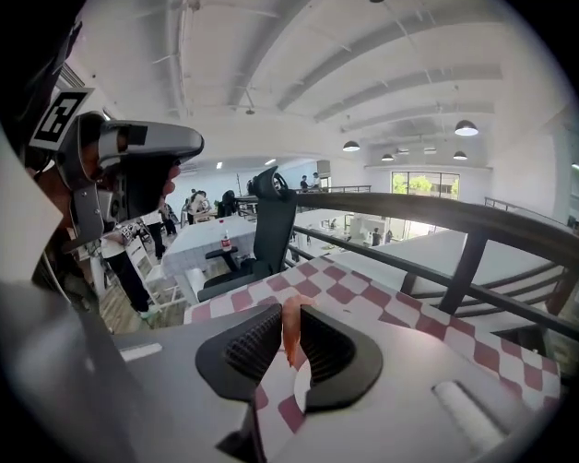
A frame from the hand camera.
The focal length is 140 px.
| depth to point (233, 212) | 240.2 centimeters |
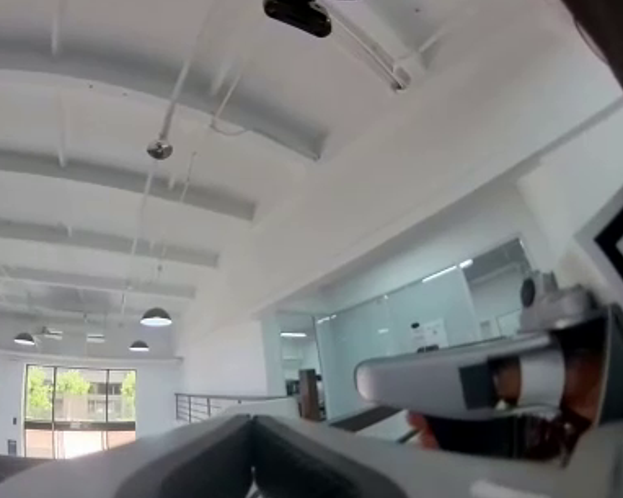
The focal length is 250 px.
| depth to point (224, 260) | 439.3 centimeters |
